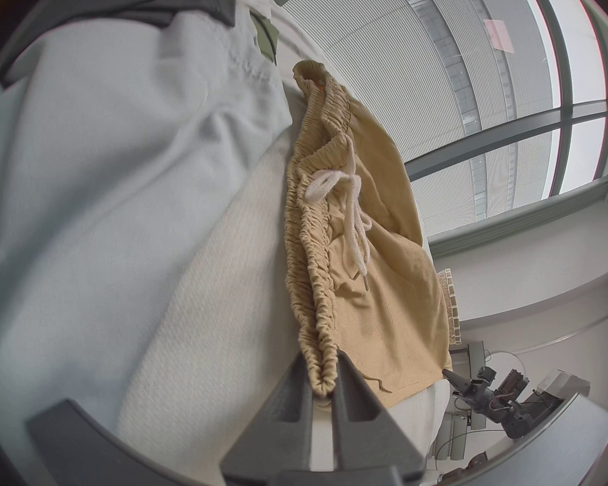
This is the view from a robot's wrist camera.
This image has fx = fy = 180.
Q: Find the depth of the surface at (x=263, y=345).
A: 7.8 cm
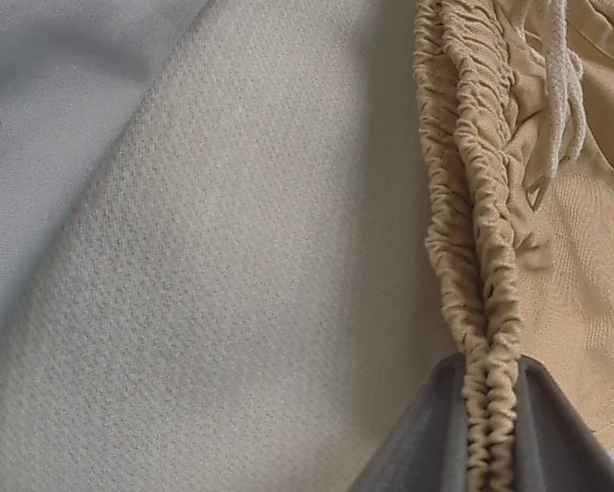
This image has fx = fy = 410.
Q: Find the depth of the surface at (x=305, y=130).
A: 10.4 cm
